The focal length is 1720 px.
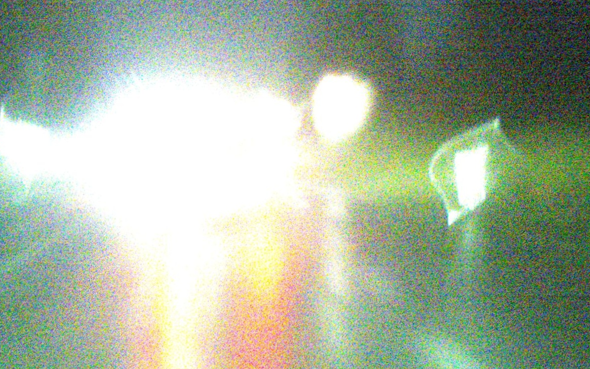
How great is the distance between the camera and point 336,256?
54.5m

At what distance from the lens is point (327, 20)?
2136 inches

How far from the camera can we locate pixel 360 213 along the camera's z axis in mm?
54529

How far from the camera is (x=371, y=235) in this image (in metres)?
54.8

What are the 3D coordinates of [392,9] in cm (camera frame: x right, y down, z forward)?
(309, -547, 5425)

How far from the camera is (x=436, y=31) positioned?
54022 mm

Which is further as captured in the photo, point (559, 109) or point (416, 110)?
point (416, 110)

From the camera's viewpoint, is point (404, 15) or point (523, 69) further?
point (404, 15)

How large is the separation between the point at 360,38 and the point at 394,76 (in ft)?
5.39

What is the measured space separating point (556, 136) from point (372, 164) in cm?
1043

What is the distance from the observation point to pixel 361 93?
179ft

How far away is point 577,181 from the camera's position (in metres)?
39.4

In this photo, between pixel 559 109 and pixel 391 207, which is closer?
pixel 559 109

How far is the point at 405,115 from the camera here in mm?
54455

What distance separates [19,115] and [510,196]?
77.7 ft

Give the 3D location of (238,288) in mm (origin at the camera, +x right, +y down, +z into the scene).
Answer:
(-800, 1450, 24277)

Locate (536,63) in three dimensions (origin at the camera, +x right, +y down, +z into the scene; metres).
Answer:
(6.44, -3.19, 45.89)

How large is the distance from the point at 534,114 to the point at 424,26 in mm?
9350

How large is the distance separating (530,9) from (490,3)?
3.64ft

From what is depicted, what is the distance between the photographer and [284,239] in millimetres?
24507

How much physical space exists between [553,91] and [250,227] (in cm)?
2208
